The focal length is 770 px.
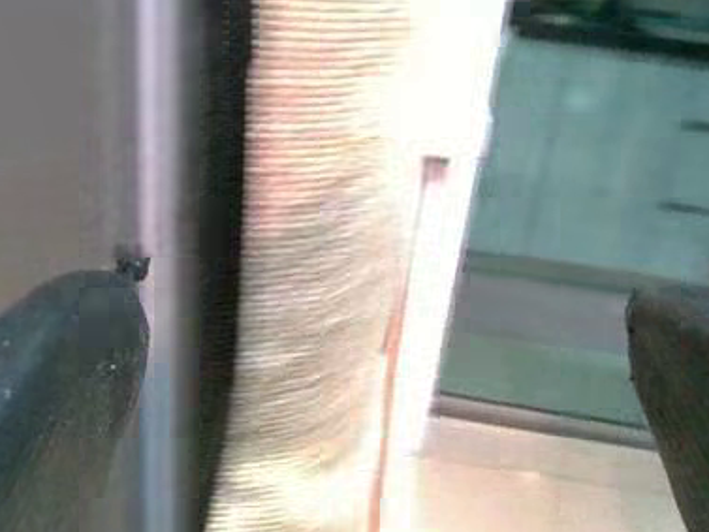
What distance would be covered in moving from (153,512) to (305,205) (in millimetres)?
76

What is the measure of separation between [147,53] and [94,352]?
64mm

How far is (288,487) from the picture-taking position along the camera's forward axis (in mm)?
164

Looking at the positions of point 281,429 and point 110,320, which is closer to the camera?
point 110,320

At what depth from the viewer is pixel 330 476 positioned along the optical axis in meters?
0.165

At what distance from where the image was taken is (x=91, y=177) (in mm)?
140

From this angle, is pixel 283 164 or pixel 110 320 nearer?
pixel 110 320

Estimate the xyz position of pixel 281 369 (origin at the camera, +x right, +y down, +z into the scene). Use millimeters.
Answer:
(-14, 20, 149)

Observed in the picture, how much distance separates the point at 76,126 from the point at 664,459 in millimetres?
109

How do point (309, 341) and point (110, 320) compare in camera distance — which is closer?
point (110, 320)

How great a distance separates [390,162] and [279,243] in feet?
0.081

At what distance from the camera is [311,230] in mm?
132

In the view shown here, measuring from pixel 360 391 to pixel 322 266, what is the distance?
0.032m

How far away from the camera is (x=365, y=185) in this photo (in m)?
0.134

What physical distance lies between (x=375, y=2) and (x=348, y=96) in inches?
0.61

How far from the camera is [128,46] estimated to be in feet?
0.412

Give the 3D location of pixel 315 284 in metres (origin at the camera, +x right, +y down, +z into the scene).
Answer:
(-0.007, 0.004, 0.140)

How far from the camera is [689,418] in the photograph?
0.085 meters

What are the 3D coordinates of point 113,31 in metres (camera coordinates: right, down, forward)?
(-0.042, -0.041, 0.129)

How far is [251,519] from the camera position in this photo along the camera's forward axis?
6.51 inches

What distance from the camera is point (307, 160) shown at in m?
0.124
